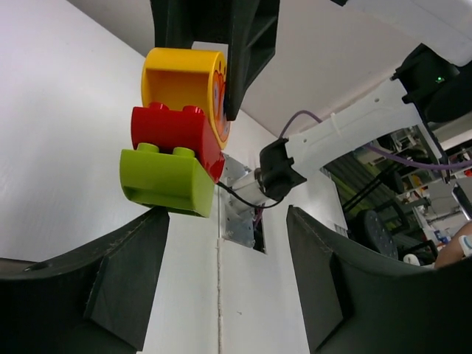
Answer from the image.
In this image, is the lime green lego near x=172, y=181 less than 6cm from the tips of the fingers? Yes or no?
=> yes
